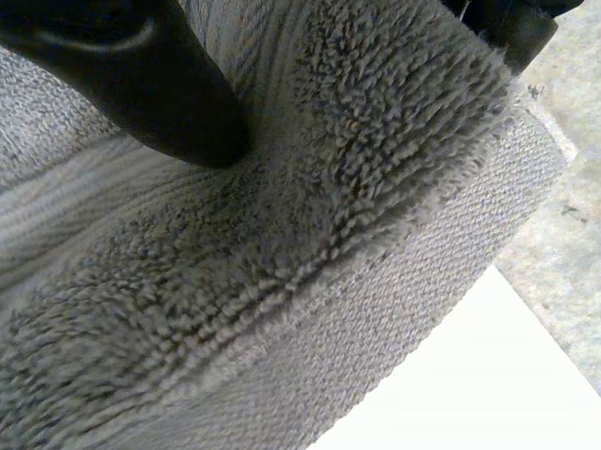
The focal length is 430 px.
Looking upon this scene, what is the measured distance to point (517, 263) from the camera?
1.726ft

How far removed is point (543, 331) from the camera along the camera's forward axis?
0.517 m

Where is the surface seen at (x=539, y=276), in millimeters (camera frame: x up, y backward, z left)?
(-63, -517, -290)

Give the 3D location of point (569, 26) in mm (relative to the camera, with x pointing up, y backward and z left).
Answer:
(210, -454, -284)

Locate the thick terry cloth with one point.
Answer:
[274, 303]

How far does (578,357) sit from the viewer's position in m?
0.511

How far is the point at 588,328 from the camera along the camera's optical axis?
500 millimetres

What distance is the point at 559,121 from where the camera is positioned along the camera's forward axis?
1.560ft

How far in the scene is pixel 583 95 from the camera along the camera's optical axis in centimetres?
45.9

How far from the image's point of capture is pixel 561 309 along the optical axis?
0.511 metres

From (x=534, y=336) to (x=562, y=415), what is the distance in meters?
0.088

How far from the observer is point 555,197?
0.492 m
